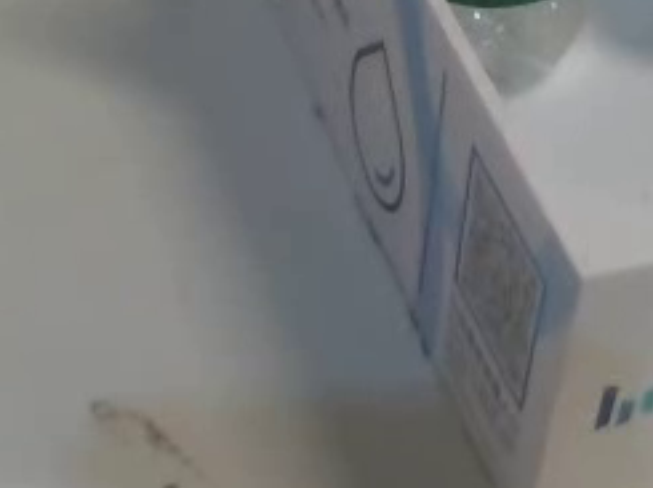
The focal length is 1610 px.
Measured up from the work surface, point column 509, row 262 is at 0.06 m.
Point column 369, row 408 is 0.00 m above the work surface.
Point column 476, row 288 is 0.04 m above the work surface.
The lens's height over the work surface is 0.27 m.
